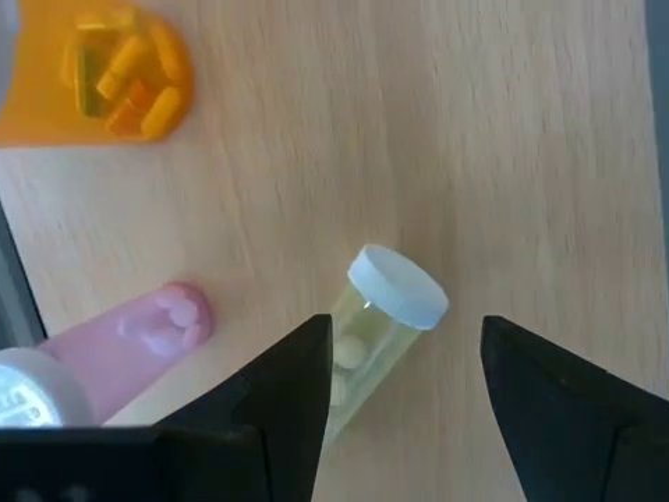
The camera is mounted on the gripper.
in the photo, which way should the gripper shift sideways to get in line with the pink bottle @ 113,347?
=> left
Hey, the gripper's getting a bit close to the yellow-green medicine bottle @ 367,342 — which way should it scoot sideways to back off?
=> right
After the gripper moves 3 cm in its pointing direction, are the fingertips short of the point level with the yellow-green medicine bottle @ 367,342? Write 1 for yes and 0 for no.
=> 0
